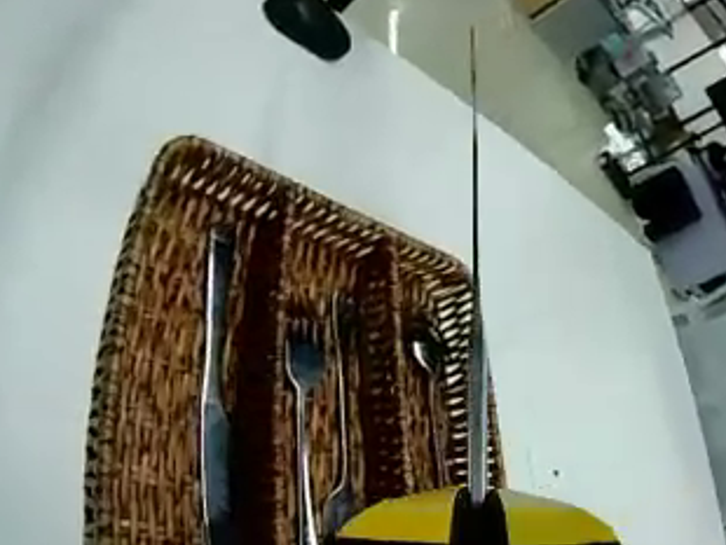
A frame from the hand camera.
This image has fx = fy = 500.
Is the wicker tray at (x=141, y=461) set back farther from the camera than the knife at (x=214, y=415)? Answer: No.
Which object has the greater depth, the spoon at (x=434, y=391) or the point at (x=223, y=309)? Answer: spoon at (x=434, y=391)
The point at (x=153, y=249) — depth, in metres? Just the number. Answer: 0.275
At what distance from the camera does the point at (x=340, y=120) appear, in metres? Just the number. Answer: 0.445
